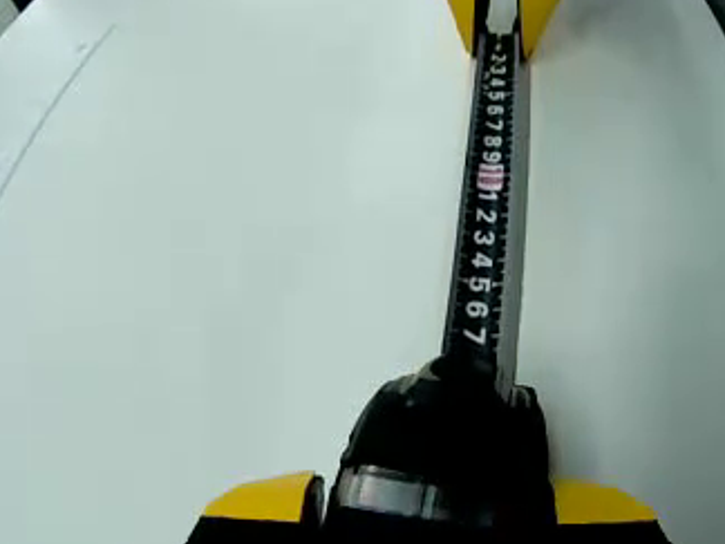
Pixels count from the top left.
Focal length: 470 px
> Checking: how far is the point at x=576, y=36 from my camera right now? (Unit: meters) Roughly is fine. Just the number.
0.24
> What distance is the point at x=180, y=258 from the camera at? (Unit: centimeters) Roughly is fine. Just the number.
24
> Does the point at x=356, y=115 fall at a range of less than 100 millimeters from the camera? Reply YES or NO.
NO
